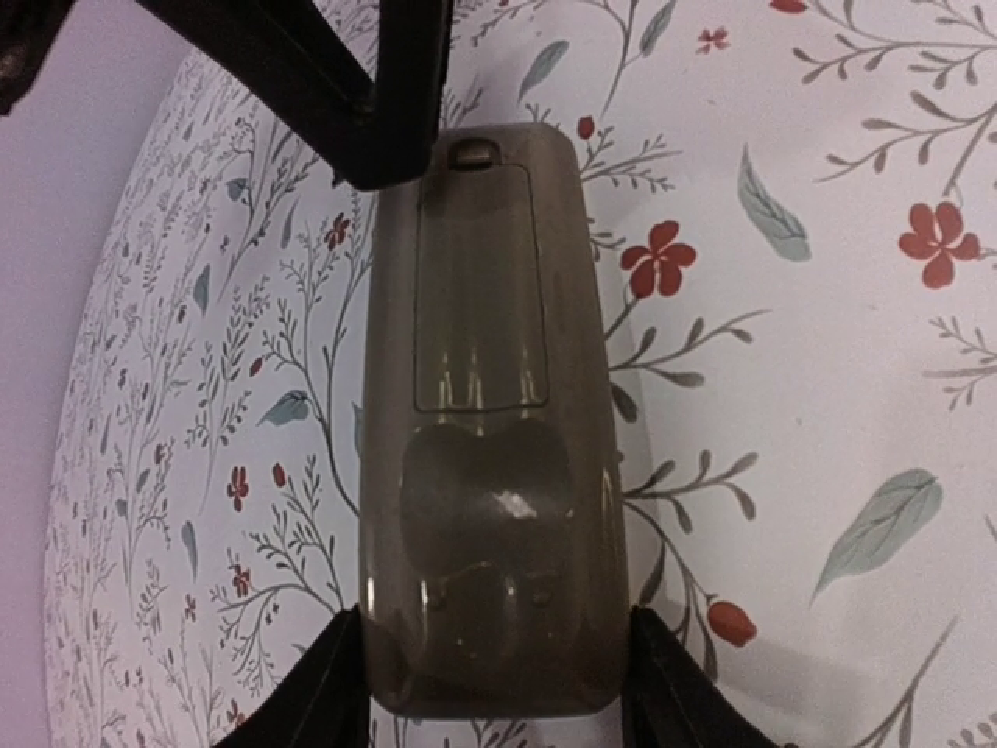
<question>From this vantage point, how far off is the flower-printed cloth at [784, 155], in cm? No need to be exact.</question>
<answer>Approximately 10 centimetres</answer>
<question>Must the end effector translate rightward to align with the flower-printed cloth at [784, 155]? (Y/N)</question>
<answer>Y</answer>
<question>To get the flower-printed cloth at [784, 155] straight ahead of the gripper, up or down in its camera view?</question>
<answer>Up</answer>
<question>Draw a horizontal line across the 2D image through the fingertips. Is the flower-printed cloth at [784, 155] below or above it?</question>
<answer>Above</answer>
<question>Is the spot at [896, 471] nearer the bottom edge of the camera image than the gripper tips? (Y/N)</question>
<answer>N</answer>
